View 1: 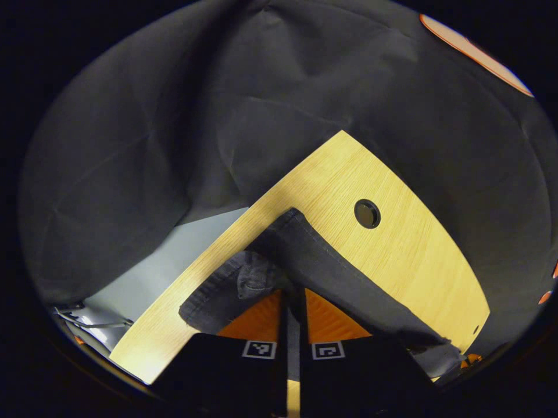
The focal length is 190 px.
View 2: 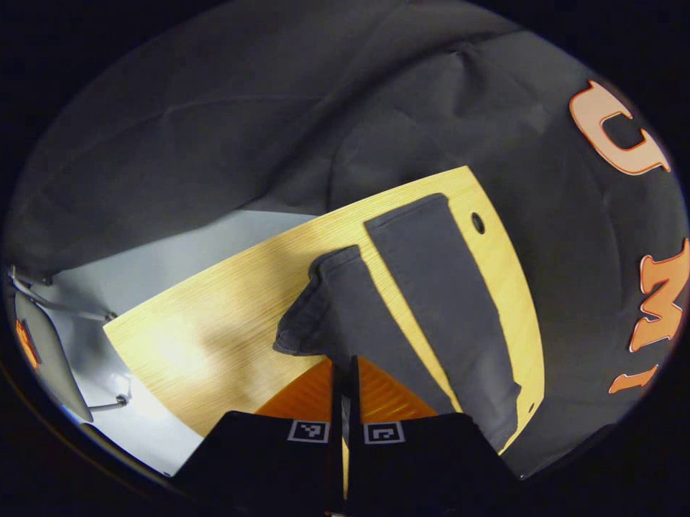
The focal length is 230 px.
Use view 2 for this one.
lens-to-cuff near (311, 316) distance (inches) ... 8
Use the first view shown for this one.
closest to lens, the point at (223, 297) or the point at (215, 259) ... point at (223, 297)
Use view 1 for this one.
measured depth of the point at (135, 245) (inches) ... 25
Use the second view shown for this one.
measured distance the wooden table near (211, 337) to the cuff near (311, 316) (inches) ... 4
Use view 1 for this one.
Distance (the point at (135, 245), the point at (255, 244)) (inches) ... 30
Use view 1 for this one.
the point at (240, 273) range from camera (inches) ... 7
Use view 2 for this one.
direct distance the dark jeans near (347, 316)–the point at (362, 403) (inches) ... 5
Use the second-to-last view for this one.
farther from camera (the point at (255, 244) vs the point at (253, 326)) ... point at (255, 244)
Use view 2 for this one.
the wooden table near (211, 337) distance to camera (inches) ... 6
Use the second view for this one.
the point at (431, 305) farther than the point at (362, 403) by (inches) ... 8
